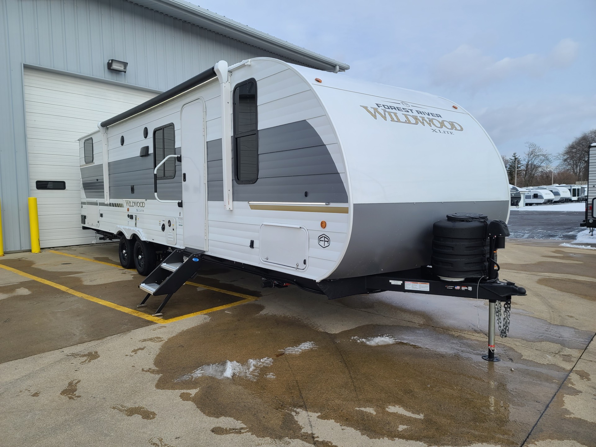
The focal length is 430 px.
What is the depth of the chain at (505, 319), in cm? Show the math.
Edge pixels: (506, 300), (506, 337)
Physical size: about 30.5 cm
Size in pixels = 337 - 300 = 37 px
Depth = focal length * physical size / size in pixels = 430 * 30.5 / 37 = 354.5 cm
